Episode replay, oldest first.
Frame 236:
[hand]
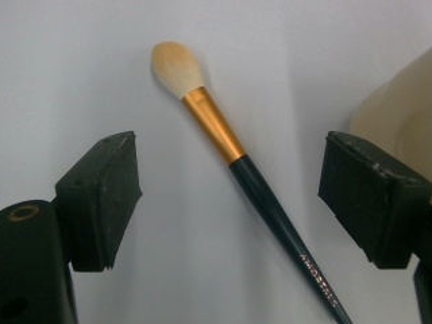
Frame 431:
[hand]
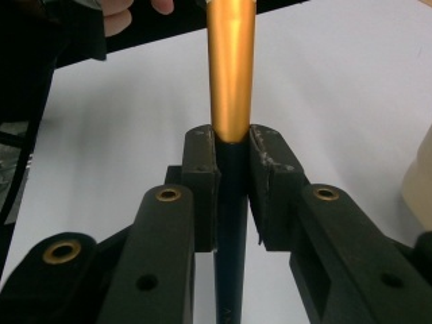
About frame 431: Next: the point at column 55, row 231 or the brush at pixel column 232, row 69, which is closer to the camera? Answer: Of the two, the point at column 55, row 231 and the brush at pixel column 232, row 69, the one nearest the camera is the brush at pixel column 232, row 69.
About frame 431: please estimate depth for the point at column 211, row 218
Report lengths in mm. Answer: The point at column 211, row 218 appears at a camera distance of 74 mm.
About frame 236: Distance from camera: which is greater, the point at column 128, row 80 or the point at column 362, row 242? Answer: Between the point at column 128, row 80 and the point at column 362, row 242, the greater distance from the camera belongs to the point at column 128, row 80.
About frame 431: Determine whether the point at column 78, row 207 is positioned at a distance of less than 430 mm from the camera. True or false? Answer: True.
